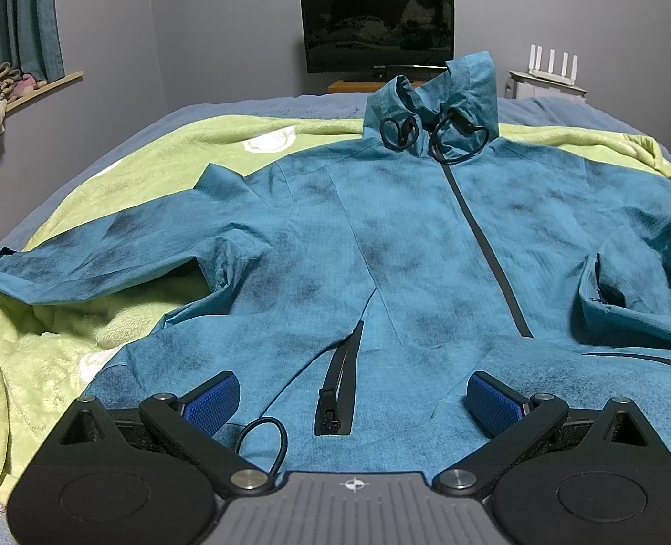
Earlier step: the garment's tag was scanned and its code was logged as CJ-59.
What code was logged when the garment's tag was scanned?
Code CJ-59

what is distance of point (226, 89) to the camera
~1985 mm.

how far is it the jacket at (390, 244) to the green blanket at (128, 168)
~557 mm.

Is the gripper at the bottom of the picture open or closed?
The gripper is open.

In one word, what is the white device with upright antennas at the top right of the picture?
Router

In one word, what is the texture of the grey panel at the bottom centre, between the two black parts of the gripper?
Ridged

